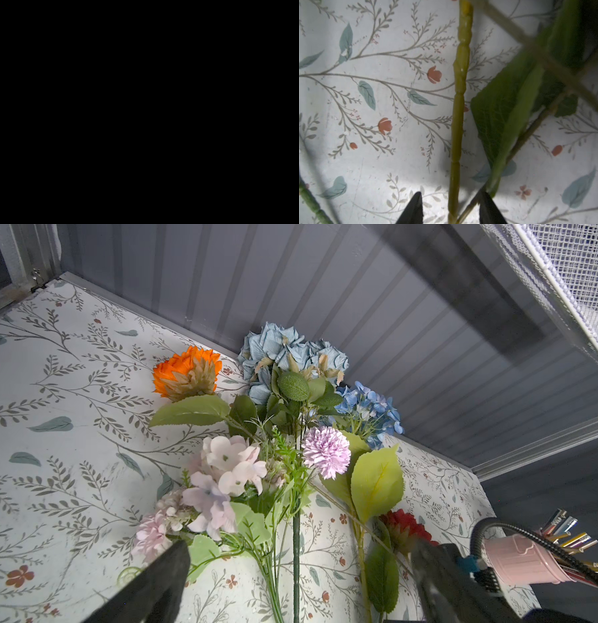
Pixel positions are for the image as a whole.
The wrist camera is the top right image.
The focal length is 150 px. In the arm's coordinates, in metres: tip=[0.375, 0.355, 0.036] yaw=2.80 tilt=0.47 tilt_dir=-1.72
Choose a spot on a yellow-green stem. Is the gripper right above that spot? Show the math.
Yellow-green stem: pixel (459, 112)
Going straight down, the gripper lands at: (452, 188)
Error right in the image ≈ 0.005 m
Error up in the image ≈ 0.052 m
Image right, in the arm's axes = (cos(yaw), sin(yaw)) = (cos(2.80), sin(2.80)) = (-0.942, 0.335)
Image up, in the arm's axes = (-sin(yaw), cos(yaw)) = (-0.335, -0.942)
Move = error right · image right + error up · image up = 0.005 · (-0.942, 0.335) + 0.052 · (-0.335, -0.942) = (-0.022, -0.047) m
Target = tip + move = (0.375, 0.355) + (-0.022, -0.047) = (0.353, 0.308) m
Length of the move = √((-0.022)² + (-0.047)²) = 0.052 m
Lined up (within 0.02 m)? 0.052 ≥ 0.02, so no
